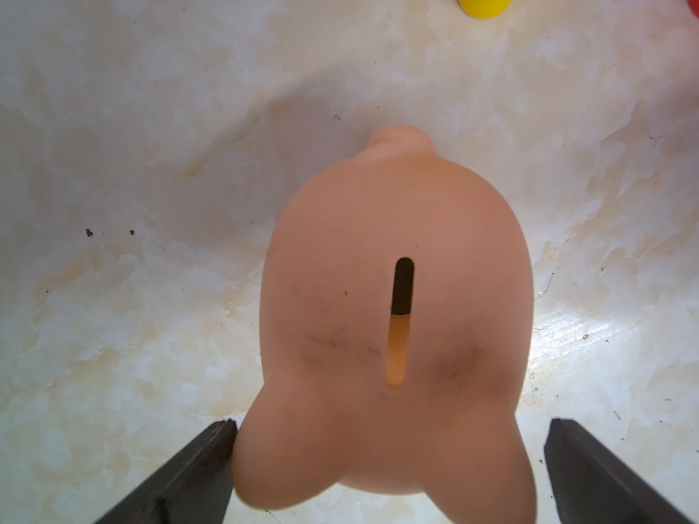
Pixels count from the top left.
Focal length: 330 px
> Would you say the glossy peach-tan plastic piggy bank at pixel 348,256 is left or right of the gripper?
Left.
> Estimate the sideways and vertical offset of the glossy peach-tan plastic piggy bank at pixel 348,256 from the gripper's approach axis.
Left: 1.1cm, then up: 4.6cm.
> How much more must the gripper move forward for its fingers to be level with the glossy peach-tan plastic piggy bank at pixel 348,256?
1.8cm.
